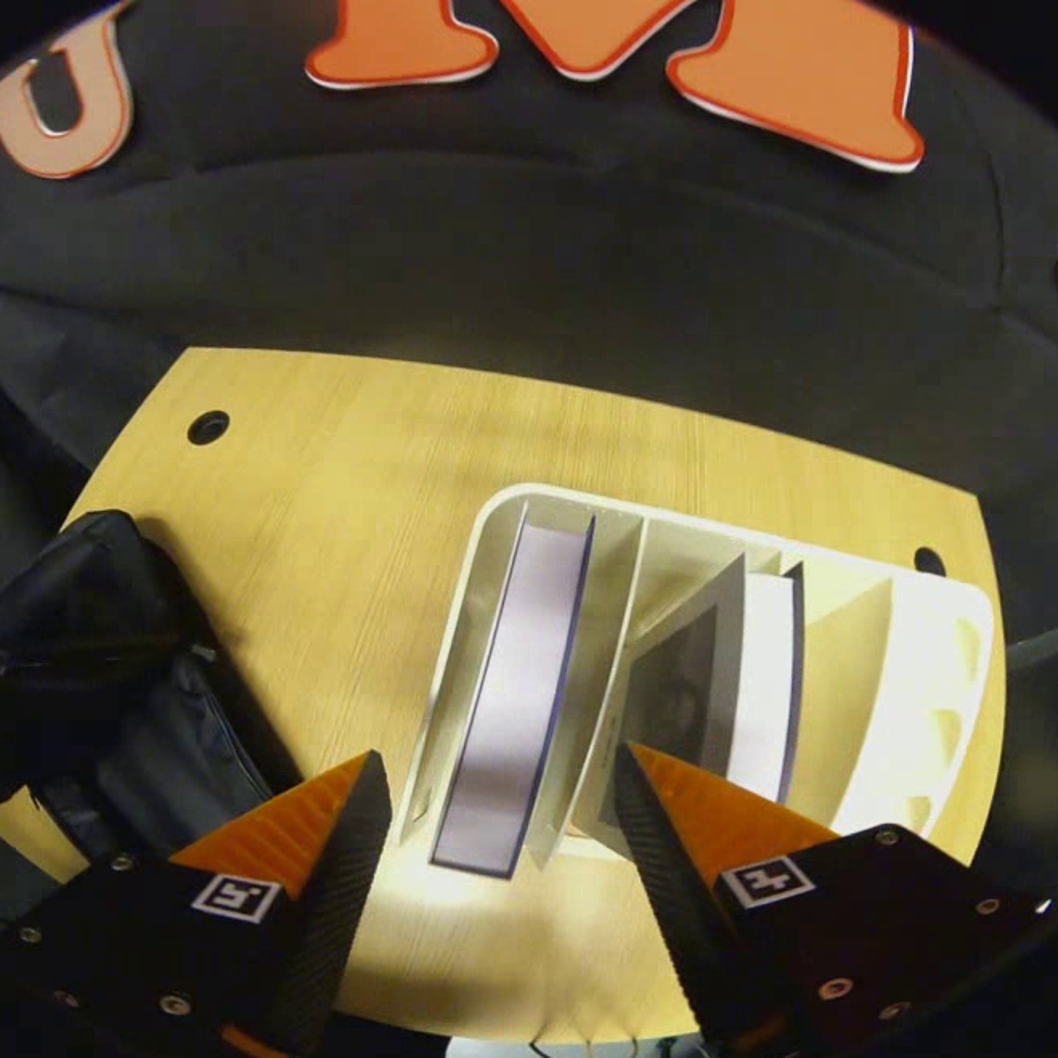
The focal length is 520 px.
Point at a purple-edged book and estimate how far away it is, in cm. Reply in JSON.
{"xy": [519, 695], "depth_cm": 19.6}
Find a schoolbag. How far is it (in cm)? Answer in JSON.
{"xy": [93, 655], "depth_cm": 34.0}
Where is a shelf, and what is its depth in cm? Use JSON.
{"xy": [896, 720], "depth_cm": 21.8}
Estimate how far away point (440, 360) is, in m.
0.549
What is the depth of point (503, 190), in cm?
28.6
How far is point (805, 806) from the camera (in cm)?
23.2
